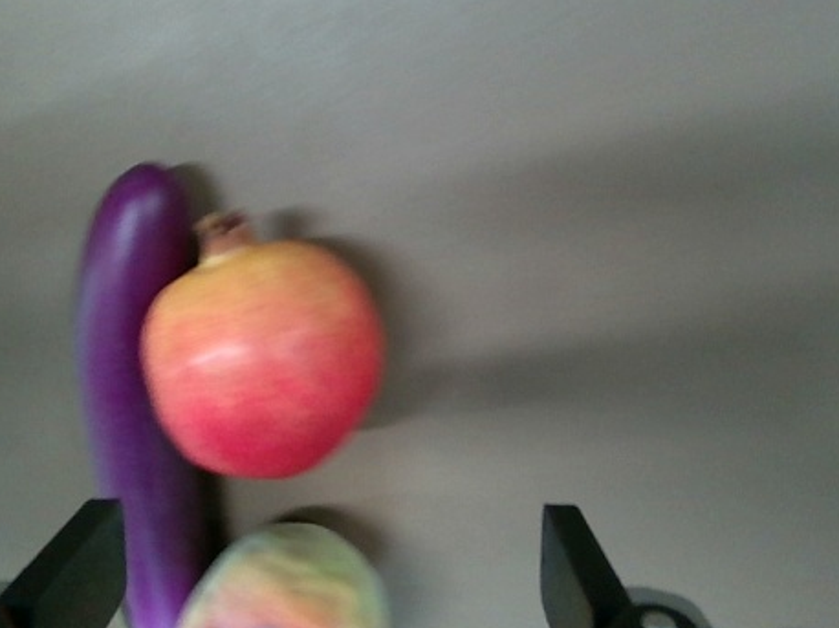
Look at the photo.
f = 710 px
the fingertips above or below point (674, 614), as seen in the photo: above
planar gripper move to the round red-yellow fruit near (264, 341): left by 2.3 centimeters / up by 3.3 centimeters
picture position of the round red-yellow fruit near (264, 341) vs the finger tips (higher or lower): higher
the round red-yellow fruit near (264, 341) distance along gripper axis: 4.3 centimeters
